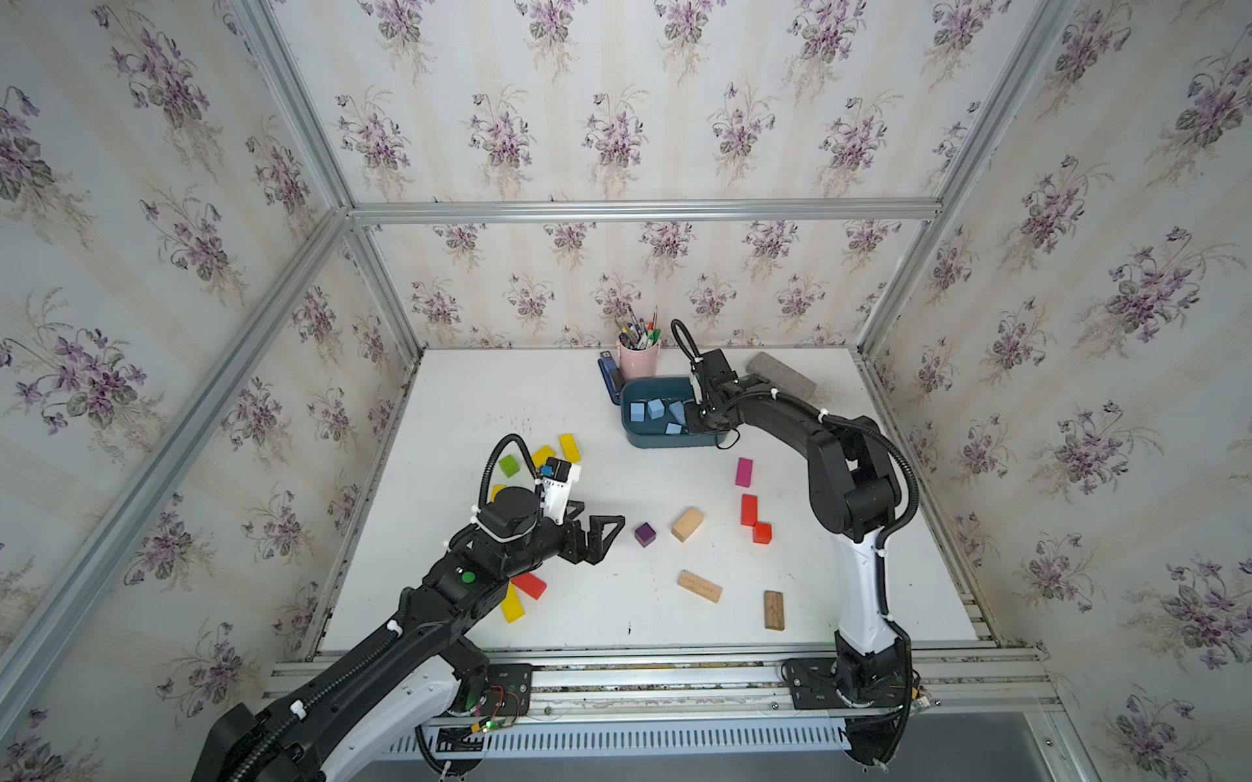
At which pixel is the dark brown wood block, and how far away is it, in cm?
(773, 601), 82.6 cm
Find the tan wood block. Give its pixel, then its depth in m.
(693, 517), 0.919 m
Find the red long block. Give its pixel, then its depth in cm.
(748, 502), 95.4 cm
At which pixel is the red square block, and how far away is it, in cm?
(762, 532), 90.2 cm
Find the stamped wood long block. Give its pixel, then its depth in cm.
(689, 581), 84.4 cm
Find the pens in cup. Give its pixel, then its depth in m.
(637, 336), 1.125 m
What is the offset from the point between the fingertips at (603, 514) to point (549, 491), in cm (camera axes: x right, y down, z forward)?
-7.4, -5.5, -8.1
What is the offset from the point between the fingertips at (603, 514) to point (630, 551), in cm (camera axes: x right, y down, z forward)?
4.5, 10.4, 13.3
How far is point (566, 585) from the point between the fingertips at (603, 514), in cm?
18.4
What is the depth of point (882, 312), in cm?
117.7
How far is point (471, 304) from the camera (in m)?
1.154
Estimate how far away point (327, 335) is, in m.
0.925
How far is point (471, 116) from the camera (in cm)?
85.2
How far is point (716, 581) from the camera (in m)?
0.859
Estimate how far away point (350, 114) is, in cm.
83.2
